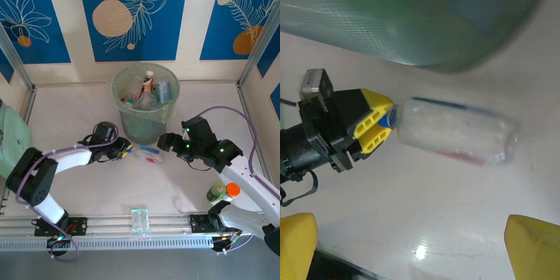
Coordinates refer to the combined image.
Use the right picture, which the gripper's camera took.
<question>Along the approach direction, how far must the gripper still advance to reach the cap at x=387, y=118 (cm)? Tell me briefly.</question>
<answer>The approach-axis offset between the TCP and the cap at x=387, y=118 is 20.2 cm.</answer>
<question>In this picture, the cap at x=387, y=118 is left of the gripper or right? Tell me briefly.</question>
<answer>The lateral correction needed for the cap at x=387, y=118 is to the left.</answer>
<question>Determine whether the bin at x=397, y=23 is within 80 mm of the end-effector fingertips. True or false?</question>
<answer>false</answer>
